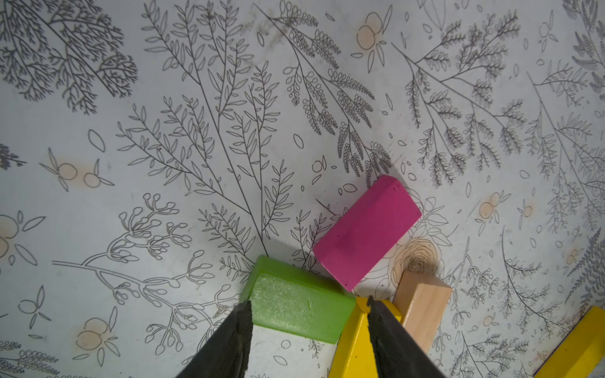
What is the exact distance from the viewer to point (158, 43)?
0.092m

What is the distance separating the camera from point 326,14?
0.344ft

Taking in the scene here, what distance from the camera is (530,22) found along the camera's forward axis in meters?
0.133

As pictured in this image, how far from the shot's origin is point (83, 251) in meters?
0.100

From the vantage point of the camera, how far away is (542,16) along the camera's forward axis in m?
0.134

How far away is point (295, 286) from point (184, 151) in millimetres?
85

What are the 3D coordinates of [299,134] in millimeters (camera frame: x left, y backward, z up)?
(3, -113, 28)

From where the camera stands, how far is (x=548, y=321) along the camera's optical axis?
0.650 feet

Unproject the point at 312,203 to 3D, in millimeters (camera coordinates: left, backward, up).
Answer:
(-4, -122, -7)

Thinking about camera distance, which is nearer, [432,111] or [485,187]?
[432,111]

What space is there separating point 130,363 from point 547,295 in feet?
1.055

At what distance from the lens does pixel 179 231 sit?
108mm

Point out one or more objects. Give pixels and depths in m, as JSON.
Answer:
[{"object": "green block", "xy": [295, 307], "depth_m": 0.116}, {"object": "magenta block", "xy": [366, 232], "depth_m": 0.119}, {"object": "yellow block", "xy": [352, 344], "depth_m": 0.133}, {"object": "wood block", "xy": [423, 304], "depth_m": 0.139}]

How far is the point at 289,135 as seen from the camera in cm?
11.2

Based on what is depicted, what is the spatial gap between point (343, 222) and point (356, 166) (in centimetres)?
3.1

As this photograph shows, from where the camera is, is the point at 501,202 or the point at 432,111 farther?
the point at 501,202

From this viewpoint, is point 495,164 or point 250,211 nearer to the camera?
point 250,211

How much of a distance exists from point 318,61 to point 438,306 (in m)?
0.160
